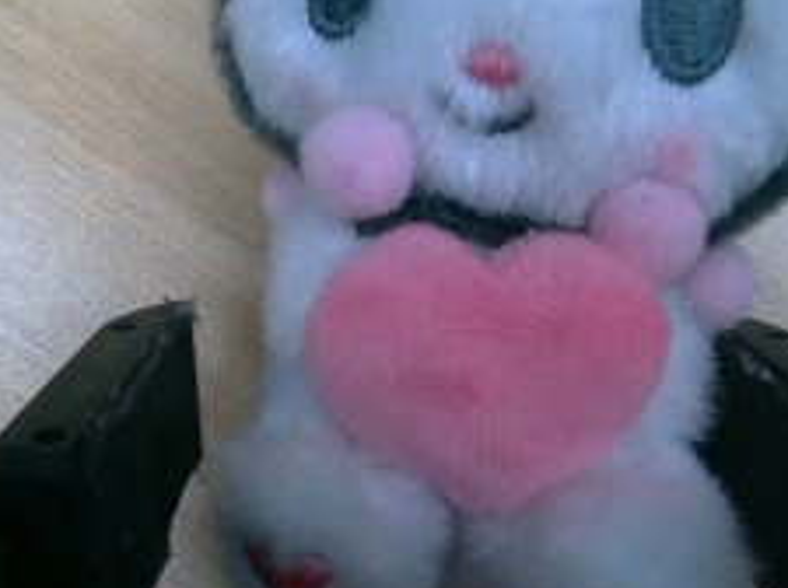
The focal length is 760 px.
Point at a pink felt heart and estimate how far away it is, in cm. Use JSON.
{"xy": [485, 355], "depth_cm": 6.3}
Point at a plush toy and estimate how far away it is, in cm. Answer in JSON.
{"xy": [548, 89], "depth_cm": 6.5}
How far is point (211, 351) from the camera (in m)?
0.114
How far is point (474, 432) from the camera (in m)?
0.063
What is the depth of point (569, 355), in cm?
6.3
